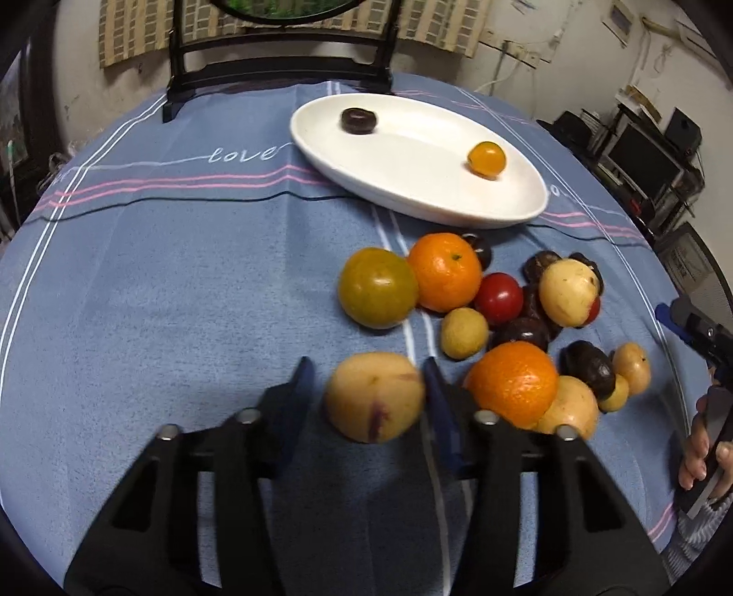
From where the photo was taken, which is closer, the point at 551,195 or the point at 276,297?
the point at 276,297

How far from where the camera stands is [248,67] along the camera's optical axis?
0.996ft

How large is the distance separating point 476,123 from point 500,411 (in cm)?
34.2

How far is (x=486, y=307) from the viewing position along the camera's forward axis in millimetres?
144

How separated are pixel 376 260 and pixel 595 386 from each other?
0.475 feet

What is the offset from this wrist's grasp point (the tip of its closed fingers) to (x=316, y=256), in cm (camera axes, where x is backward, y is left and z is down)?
(-2.9, 2.8, -5.5)

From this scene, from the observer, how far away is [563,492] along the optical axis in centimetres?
4.1

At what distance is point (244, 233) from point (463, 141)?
276 mm

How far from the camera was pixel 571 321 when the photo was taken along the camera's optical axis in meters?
0.126

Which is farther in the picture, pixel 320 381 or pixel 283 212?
pixel 283 212

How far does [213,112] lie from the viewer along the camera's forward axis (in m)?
0.275

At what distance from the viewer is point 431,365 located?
0.110 meters

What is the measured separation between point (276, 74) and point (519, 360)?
47.6 cm

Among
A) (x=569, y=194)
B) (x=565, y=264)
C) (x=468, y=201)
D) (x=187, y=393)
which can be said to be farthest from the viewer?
(x=569, y=194)

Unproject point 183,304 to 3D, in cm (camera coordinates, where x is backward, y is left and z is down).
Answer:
(-12.4, 9.5, 0.7)

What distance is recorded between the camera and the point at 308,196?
0.616 feet

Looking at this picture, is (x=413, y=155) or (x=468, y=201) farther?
(x=413, y=155)

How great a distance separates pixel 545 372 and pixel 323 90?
17.70 inches

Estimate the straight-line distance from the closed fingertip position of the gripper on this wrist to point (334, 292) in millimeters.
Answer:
41

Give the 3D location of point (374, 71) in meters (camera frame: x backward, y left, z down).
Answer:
(-0.361, -0.015, -0.360)

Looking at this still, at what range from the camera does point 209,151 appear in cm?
21.1

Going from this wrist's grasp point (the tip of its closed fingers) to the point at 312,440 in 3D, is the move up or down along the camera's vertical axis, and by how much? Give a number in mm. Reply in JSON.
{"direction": "down", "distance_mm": 26}

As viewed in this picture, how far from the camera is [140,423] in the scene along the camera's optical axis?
0.087m

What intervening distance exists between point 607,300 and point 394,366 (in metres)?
0.230

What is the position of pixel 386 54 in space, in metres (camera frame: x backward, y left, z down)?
(-0.333, -0.033, -0.379)

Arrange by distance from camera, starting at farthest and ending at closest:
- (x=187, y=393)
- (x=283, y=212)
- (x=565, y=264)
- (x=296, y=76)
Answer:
(x=296, y=76), (x=283, y=212), (x=565, y=264), (x=187, y=393)

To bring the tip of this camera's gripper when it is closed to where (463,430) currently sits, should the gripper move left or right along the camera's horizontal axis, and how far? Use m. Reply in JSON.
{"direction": "right", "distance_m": 0.028}
